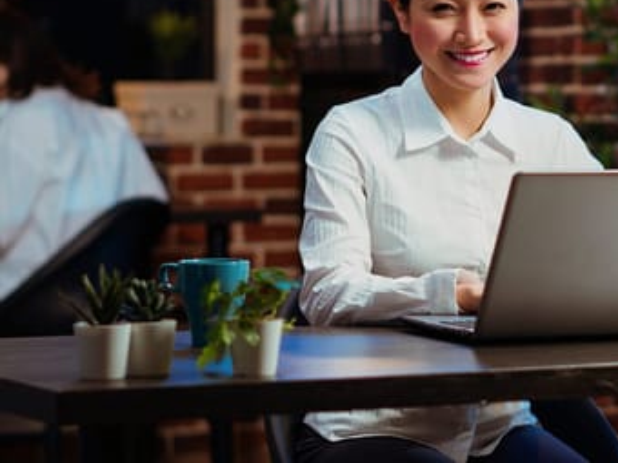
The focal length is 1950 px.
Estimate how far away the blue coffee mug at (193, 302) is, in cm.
218.4
